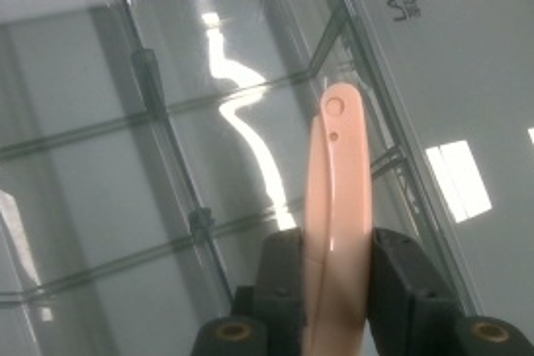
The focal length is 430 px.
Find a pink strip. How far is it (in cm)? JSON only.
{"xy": [333, 255], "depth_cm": 8.6}
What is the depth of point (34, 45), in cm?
14.9
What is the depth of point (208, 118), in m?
0.16
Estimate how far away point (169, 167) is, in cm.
15.4
